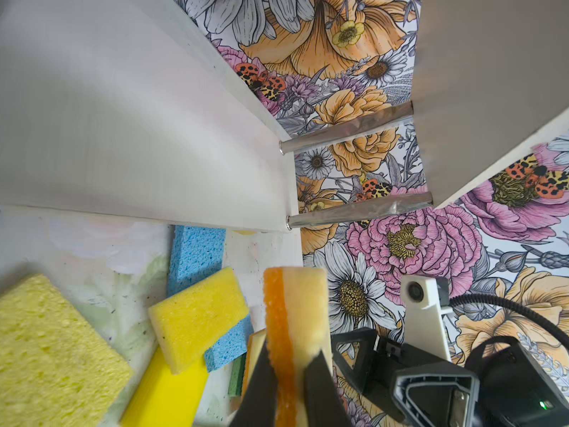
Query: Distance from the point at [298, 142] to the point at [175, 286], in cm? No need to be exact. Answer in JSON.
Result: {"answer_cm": 35}
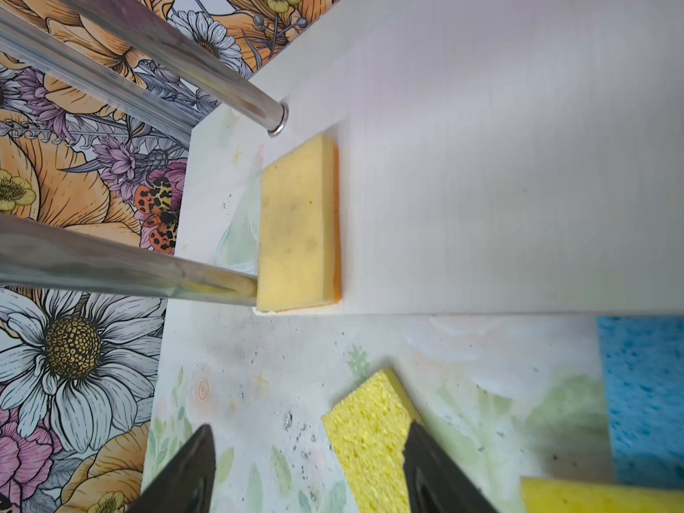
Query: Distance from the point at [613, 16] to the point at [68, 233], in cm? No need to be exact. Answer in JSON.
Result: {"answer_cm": 28}
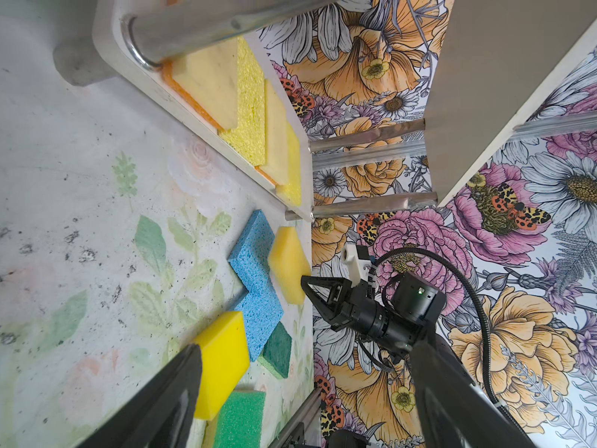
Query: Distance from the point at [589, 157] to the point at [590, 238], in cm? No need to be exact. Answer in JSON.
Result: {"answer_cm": 24}
